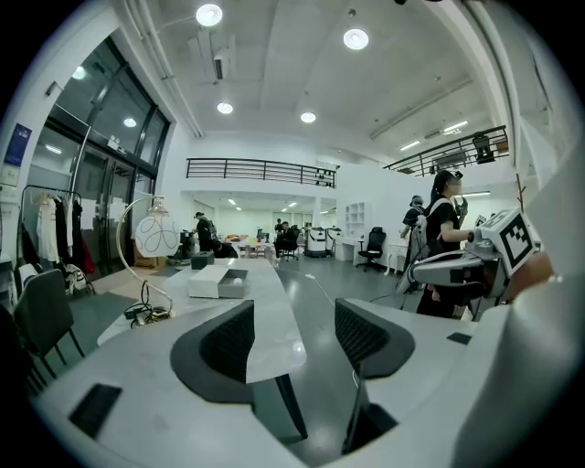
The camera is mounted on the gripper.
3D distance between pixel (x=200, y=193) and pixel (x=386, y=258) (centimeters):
642.5
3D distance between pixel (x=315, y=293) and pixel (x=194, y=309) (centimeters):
192.6
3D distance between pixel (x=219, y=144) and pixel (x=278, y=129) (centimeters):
236.9
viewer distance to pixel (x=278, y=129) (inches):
186.2
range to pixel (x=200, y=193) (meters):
4.517
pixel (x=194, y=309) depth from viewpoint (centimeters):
41.4
